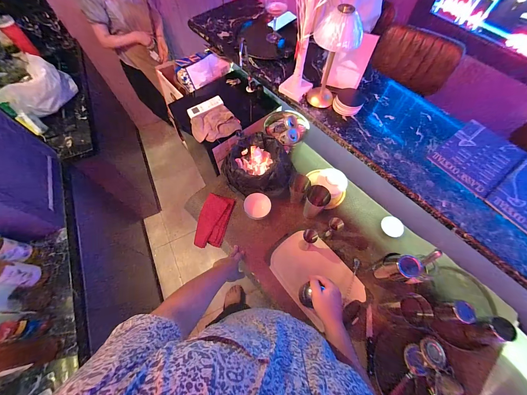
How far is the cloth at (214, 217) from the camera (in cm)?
95.9
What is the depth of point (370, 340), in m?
0.776
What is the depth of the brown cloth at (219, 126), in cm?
92.0
